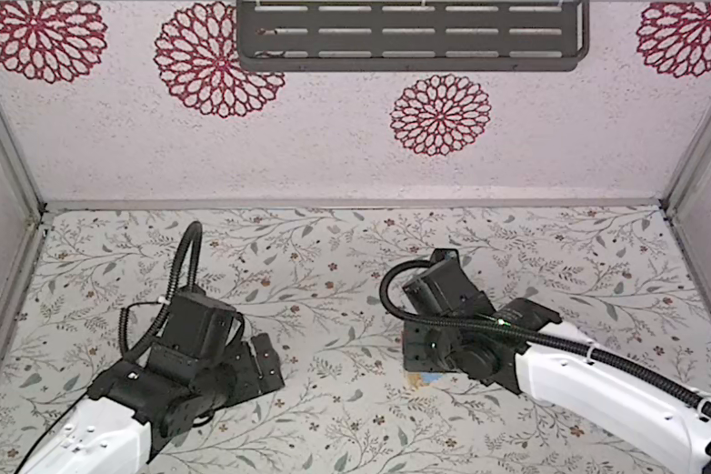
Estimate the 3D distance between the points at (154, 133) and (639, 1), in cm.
79.1
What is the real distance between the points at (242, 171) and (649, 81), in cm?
70.3
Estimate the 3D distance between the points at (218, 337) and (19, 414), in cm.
48.1
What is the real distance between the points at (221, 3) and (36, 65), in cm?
31.3
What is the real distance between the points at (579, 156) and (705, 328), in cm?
36.0
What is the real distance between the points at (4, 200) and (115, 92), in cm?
30.2
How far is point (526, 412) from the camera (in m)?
0.978
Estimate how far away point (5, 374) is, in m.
1.017
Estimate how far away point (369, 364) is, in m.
1.032
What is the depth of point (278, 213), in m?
1.240
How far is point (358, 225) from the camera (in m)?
1.217
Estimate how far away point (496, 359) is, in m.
0.621
